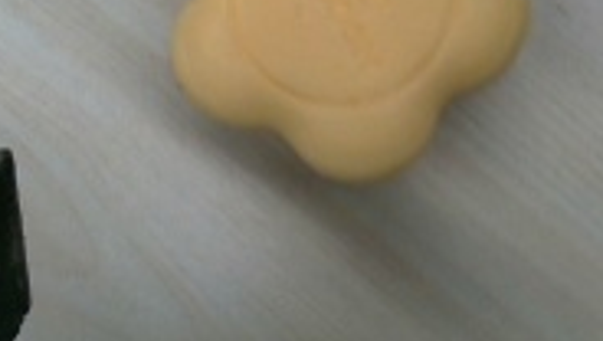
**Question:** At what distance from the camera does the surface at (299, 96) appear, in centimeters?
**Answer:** 12.7 centimeters.

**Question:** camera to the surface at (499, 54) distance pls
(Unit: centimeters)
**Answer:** 12.7 centimeters.

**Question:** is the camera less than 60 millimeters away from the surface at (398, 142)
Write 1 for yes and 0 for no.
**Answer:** 0

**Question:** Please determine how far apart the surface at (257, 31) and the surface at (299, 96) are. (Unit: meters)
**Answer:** 0.014 meters.

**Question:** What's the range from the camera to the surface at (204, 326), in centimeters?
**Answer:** 16.5 centimeters.

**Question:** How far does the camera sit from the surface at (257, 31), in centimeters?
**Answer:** 12.6 centimeters.

